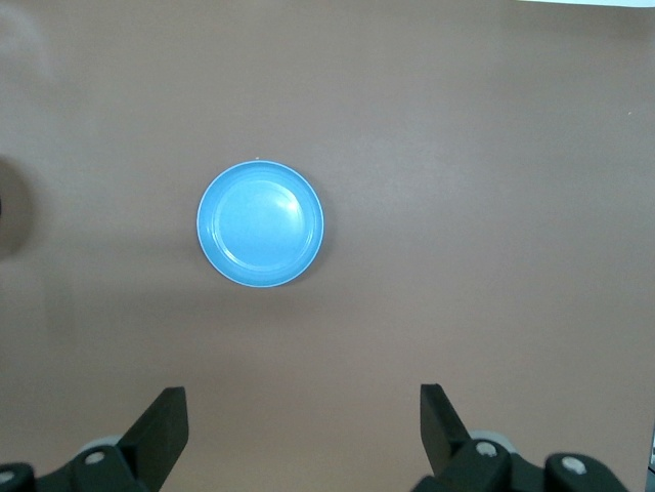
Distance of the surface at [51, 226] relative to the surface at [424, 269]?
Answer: 60.9 centimeters
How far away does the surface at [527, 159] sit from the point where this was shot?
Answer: 63.4 centimeters
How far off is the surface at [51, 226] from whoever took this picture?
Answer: 63.5 centimeters
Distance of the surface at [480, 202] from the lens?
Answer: 64.0 centimeters
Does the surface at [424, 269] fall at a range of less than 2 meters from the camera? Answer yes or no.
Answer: Yes
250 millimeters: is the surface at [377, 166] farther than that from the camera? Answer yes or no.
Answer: Yes
